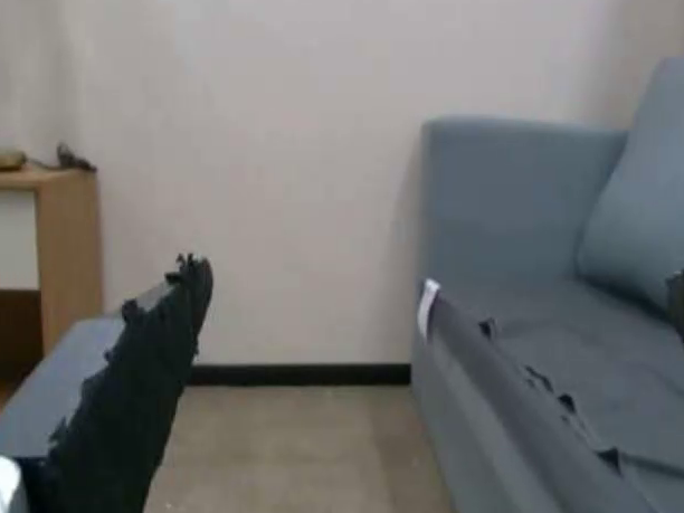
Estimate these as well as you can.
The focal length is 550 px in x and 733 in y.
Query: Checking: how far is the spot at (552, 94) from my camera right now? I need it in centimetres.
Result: 149.4 cm
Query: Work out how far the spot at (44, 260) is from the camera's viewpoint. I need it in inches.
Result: 44.7 in
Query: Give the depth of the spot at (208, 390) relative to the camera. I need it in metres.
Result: 1.484 m
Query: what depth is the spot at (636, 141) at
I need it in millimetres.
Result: 1237 mm
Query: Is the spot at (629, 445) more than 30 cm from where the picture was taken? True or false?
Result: true
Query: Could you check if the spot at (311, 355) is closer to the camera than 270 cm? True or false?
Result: true
